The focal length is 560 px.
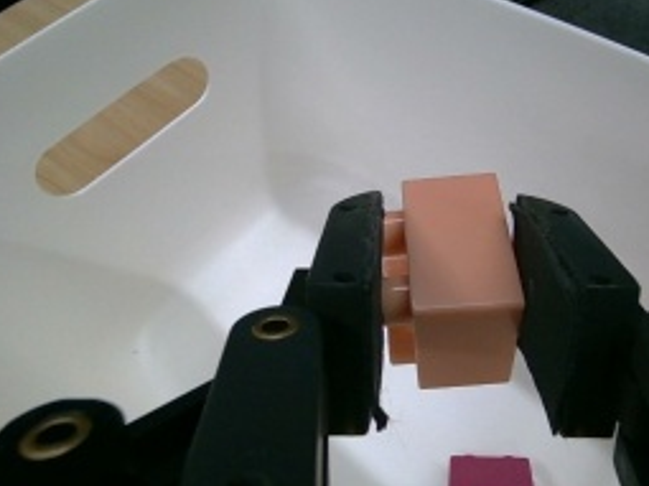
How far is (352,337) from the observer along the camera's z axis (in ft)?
0.254

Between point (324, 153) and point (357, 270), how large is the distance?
9.13 inches

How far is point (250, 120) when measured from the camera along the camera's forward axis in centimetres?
28.5

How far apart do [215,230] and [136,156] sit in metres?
0.066

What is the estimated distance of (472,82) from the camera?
0.197 meters

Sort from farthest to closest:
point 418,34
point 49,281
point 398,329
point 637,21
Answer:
1. point 637,21
2. point 49,281
3. point 418,34
4. point 398,329

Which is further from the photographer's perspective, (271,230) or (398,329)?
(271,230)

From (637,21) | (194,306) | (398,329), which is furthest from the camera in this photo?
(637,21)

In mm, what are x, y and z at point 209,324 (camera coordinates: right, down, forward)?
(-57, 41, 296)

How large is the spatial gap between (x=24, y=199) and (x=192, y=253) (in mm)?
89

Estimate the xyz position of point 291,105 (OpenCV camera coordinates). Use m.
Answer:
(-0.016, -0.070, 0.283)

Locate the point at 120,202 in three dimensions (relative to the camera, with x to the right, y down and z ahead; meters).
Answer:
(-0.089, -0.018, 0.259)

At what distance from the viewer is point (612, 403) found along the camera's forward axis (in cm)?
7.3

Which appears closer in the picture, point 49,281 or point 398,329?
point 398,329

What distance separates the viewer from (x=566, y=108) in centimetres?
17.1

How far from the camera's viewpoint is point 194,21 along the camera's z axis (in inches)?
9.30

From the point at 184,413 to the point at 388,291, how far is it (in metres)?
0.041

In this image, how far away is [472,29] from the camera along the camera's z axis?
180 millimetres

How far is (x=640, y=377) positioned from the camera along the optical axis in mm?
64

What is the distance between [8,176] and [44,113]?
0.027 meters

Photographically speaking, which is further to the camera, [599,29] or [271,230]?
[599,29]

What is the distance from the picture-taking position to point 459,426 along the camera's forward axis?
0.242 meters

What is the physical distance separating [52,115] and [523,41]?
6.80 inches
